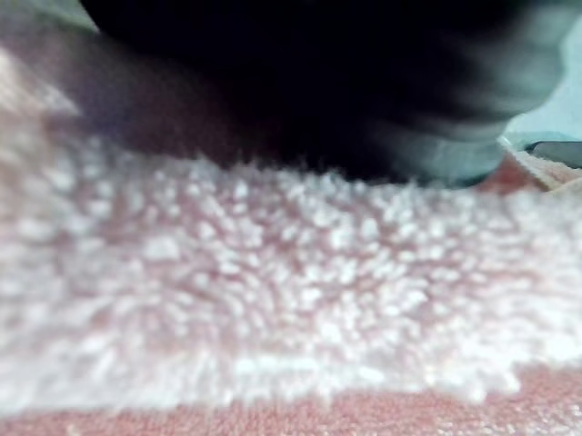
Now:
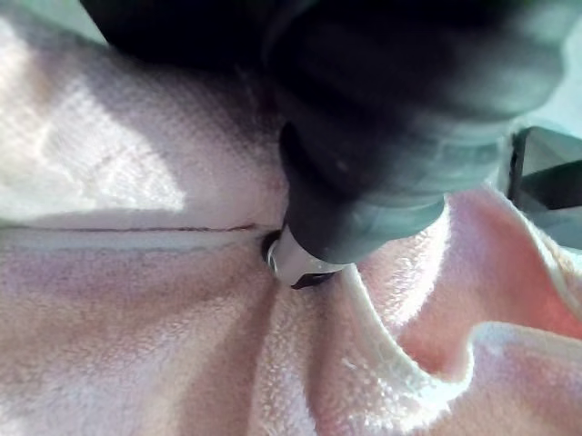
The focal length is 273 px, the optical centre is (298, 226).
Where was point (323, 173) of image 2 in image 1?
moved
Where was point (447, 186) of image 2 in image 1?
moved
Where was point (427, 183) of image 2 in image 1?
moved
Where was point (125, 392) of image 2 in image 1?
out of view
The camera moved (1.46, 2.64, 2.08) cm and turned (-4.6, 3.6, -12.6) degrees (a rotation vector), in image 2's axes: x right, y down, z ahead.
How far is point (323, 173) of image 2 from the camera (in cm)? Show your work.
Match in image 1: it moved, so can't triangulate
Depth by eye ≈ 7.2 cm
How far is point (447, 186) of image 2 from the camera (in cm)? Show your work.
Match in image 1: it moved, so can't triangulate
Depth by eye ≈ 6.6 cm
